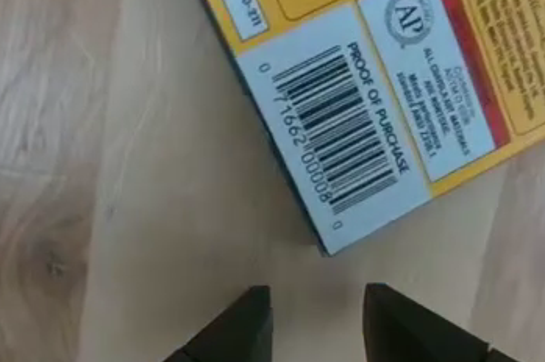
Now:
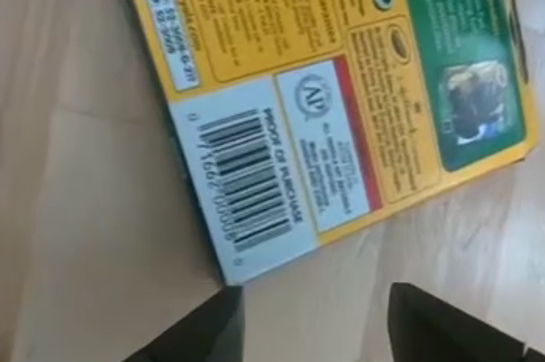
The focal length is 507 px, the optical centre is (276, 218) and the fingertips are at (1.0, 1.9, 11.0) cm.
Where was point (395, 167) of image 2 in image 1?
[525, 89]
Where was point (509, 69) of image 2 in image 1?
out of view
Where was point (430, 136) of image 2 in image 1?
out of view
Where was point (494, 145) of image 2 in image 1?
out of view
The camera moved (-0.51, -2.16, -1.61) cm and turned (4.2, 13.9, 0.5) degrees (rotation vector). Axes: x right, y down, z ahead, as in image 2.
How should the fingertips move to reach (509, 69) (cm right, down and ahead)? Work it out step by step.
Same point in image 1: out of view, so can't triangulate
Depth by eye ≈ 13.8 cm
Right of the camera = (x − centre x) × depth ÷ focal length = (509 − 276) × 13.8 ÷ 507 = 6.3 cm
Down from the camera = (y − centre y) × depth ÷ focal length = (69 − 218) × 13.8 ÷ 507 = -4.1 cm
Offset = (right, down, depth) − fingertips = (6.3, -4.1, 13.8) − (1.0, 1.9, 11.0) = (5.3, -6.0, 2.8) cm
Would the fingertips close on that exact spot? no
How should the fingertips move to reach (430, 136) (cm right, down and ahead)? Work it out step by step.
Same point in image 1: out of view, so can't triangulate
Depth by eye ≈ 12.9 cm
Right of the camera = (x − centre x) × depth ÷ focal length = (430 − 276) × 12.9 ÷ 507 = 3.9 cm
Down from the camera = (y − centre y) × depth ÷ focal length = (136 − 218) × 12.9 ÷ 507 = -2.1 cm
Offset = (right, down, depth) − fingertips = (3.9, -2.1, 12.9) − (1.0, 1.9, 11.0) = (2.9, -4.0, 1.9) cm
Would the fingertips close on that exact spot? no
